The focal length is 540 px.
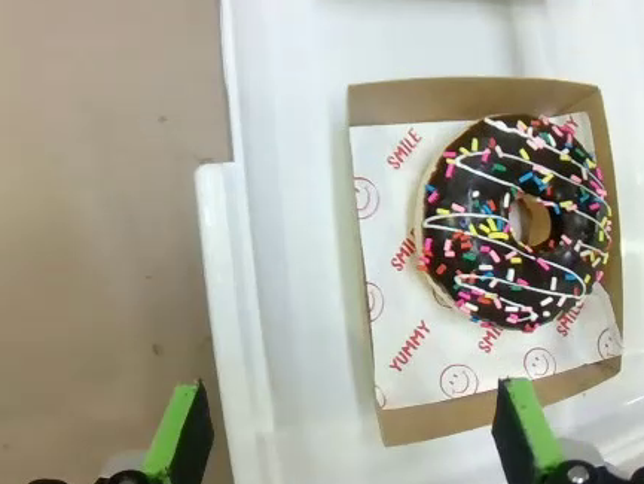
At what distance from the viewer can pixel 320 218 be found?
0.684ft

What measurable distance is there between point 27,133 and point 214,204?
0.308 ft

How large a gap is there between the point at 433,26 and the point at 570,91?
65 millimetres

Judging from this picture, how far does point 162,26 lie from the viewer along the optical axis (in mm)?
209

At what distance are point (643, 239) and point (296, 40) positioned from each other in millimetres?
192

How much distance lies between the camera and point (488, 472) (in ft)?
0.726

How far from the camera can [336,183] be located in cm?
20.7

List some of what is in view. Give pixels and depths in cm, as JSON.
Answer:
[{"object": "white display tray", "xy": [278, 303], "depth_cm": 20.6}]

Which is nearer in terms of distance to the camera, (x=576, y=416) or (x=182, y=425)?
(x=182, y=425)

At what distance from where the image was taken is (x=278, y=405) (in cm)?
20.6

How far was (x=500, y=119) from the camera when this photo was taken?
0.661ft

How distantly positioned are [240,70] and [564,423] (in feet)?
0.710

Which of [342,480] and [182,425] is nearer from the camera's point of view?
[182,425]

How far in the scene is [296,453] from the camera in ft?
0.679

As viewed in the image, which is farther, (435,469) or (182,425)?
(435,469)

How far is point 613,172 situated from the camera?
21.3 cm

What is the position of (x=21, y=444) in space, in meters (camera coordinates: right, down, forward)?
(-0.136, 0.092, 0.209)

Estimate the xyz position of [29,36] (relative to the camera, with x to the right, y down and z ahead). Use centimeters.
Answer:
(-12.7, -8.9, 20.1)
